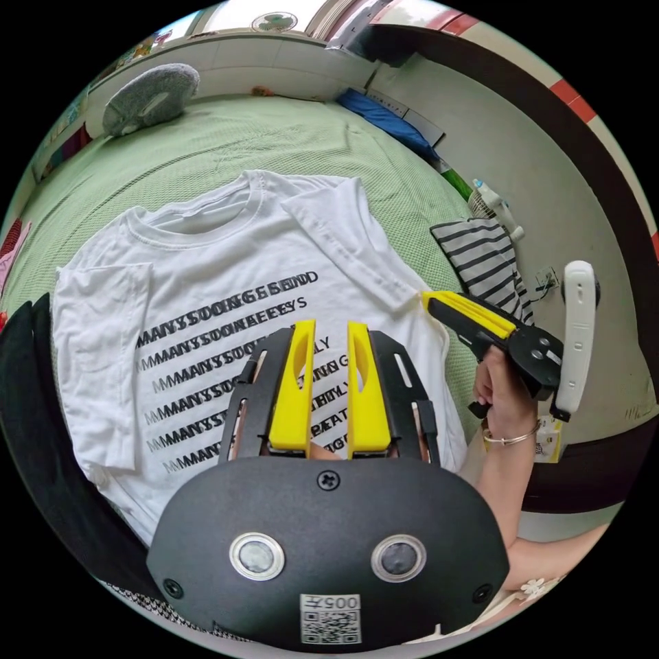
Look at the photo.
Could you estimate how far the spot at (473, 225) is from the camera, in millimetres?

Approx. 458mm

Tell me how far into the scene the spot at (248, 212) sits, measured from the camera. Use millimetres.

Approx. 287mm

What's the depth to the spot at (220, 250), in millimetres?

Approx. 251mm

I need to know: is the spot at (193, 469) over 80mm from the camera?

Yes

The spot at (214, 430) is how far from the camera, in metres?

Approx. 0.202m

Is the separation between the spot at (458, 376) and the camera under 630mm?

Yes

